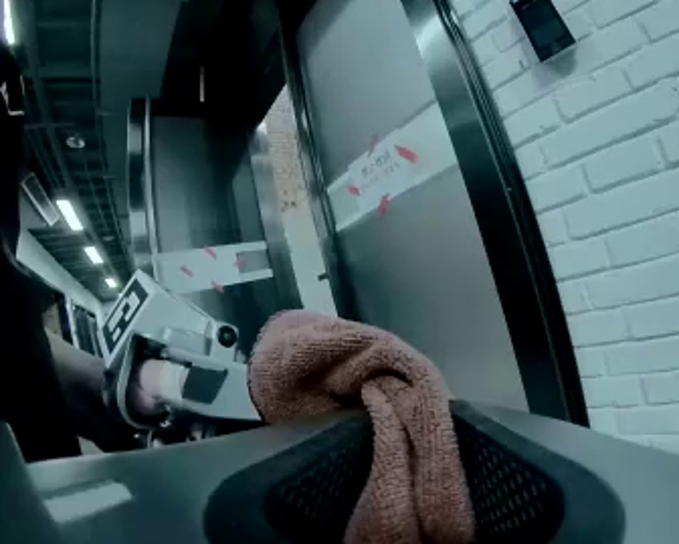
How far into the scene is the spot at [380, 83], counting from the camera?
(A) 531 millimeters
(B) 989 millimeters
B
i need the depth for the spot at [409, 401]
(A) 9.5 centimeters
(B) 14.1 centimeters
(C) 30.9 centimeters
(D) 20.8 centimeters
A
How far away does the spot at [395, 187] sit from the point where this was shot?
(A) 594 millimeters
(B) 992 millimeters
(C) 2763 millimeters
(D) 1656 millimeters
B
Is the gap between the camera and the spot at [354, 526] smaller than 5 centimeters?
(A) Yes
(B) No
B
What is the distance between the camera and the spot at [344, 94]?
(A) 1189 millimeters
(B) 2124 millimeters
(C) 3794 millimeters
A
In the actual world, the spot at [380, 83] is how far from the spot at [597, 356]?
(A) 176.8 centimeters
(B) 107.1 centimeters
B
